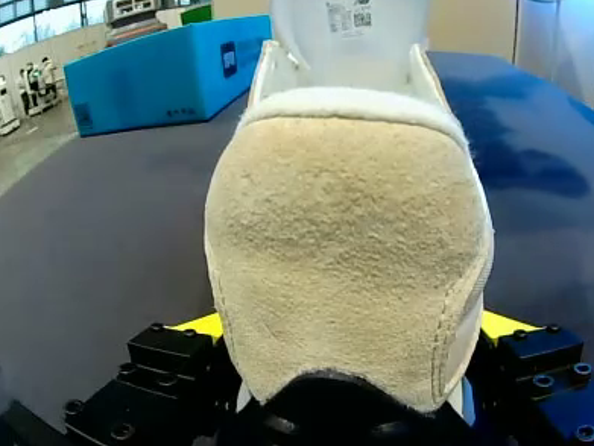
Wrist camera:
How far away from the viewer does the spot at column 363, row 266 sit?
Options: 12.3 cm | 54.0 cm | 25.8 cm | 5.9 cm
5.9 cm
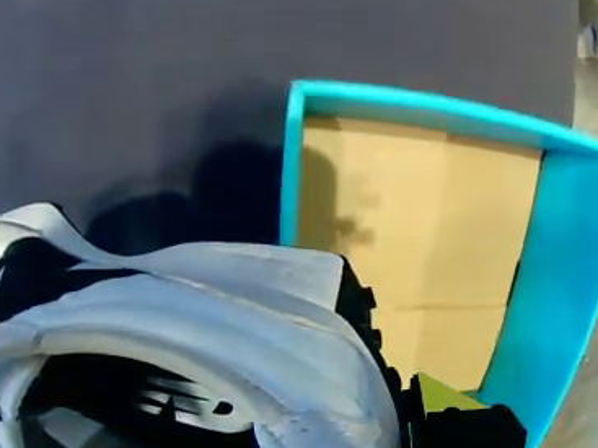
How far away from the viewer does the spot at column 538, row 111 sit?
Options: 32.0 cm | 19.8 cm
32.0 cm
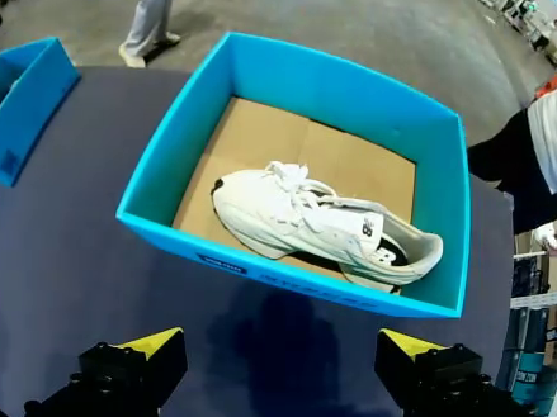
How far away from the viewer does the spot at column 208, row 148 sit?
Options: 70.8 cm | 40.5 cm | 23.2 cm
40.5 cm
